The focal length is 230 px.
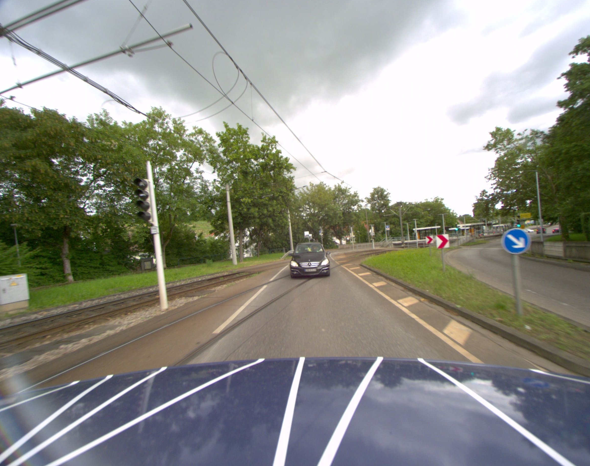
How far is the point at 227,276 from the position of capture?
14.0 meters

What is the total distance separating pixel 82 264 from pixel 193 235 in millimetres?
11675

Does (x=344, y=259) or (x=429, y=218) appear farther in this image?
(x=429, y=218)

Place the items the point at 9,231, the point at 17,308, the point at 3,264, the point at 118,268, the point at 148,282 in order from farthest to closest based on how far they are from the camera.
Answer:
the point at 118,268
the point at 9,231
the point at 148,282
the point at 3,264
the point at 17,308

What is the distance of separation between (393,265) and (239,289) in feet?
27.1

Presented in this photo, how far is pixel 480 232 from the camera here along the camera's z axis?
48107 mm

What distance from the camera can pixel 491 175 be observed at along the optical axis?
1246 inches

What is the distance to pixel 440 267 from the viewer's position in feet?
38.2

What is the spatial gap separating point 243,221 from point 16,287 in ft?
51.5

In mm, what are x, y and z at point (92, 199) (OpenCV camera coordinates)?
(-12542, -2057, 14855)

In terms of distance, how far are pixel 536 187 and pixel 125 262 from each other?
44.9 meters

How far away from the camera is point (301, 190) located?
152ft

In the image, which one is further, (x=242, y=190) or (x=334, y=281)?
(x=242, y=190)

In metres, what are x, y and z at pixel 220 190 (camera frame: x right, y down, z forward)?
(-6.43, -3.65, 20.36)

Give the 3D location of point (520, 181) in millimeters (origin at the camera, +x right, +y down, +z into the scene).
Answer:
(27694, -6333, 27599)

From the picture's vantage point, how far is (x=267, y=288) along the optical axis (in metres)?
8.86

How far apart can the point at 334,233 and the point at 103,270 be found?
44.1 meters

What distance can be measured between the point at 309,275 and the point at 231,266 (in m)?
12.3

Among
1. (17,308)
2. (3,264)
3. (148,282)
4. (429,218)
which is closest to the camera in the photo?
(17,308)

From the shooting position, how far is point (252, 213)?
21.1 metres

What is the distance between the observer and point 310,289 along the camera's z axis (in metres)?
9.11

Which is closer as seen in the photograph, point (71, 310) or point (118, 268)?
point (71, 310)

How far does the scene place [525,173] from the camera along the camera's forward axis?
2781cm
